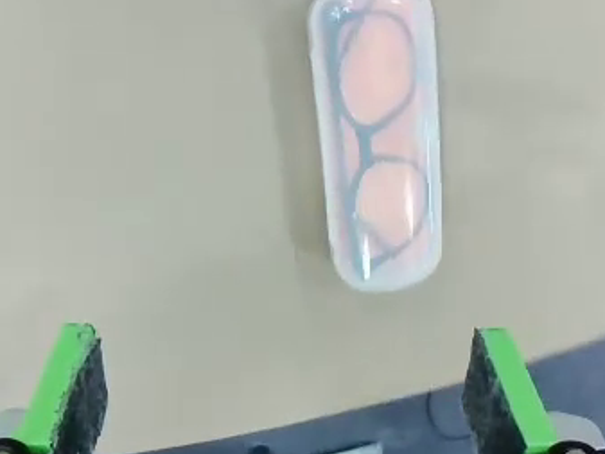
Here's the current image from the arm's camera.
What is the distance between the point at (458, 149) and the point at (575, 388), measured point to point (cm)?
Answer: ~157 centimeters.
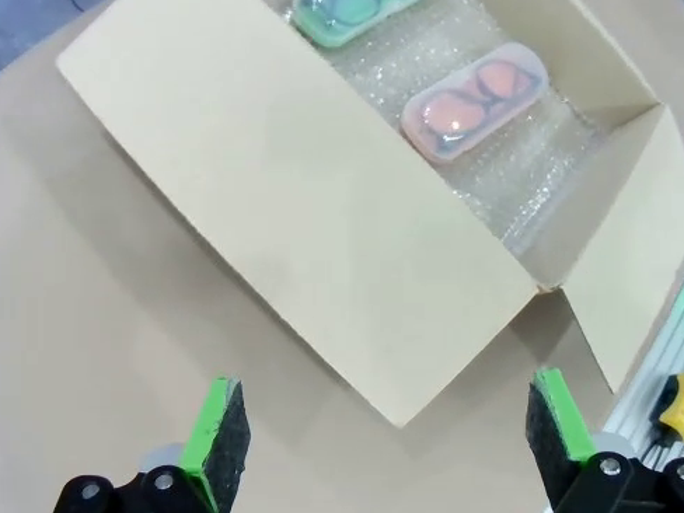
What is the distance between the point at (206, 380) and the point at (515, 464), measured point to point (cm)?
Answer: ~26 centimeters.
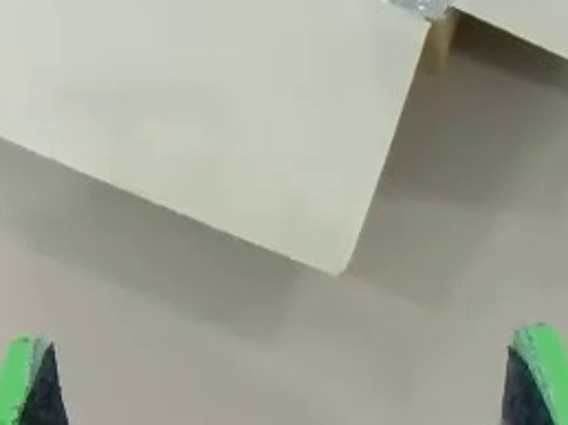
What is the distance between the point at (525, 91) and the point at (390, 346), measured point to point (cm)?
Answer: ~16 centimeters.
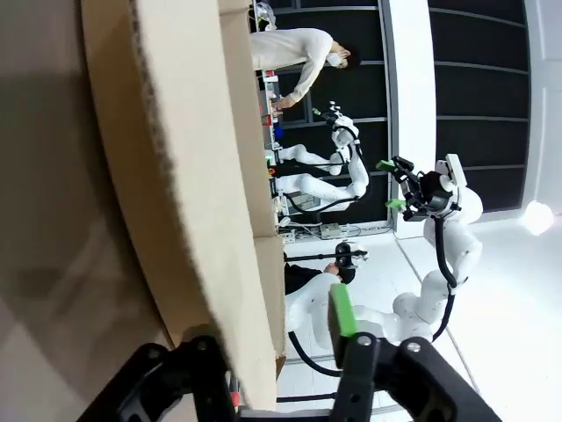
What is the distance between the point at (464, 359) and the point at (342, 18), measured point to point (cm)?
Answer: ~434 centimeters.
